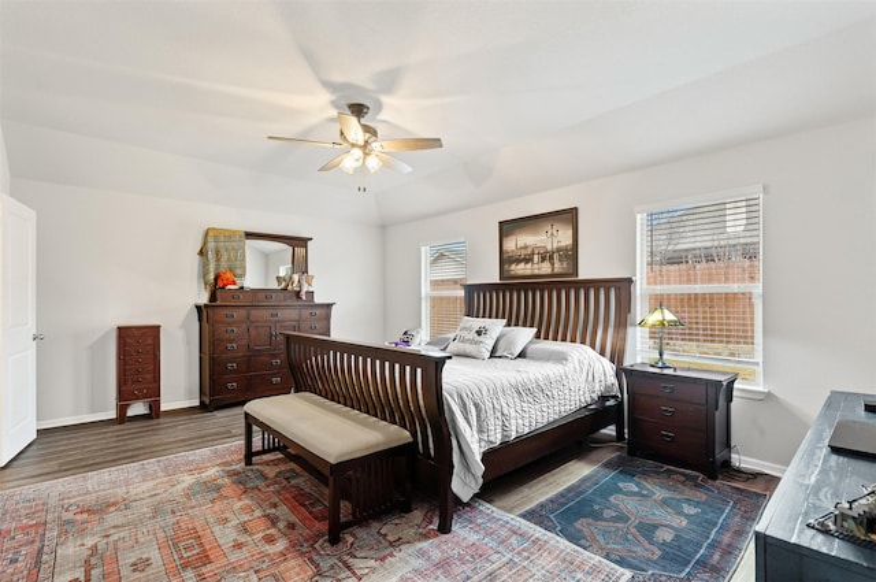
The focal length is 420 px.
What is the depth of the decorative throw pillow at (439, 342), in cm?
459.0
